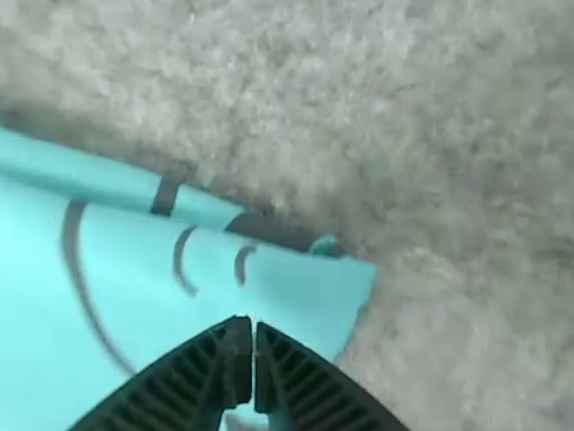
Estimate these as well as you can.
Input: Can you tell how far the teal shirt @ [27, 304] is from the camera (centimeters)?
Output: around 12.8 centimeters
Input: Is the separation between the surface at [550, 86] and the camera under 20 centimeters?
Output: yes
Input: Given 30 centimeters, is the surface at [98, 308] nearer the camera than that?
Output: yes
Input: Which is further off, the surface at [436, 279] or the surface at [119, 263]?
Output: the surface at [436, 279]
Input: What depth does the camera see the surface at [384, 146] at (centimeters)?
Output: around 14.5 centimeters
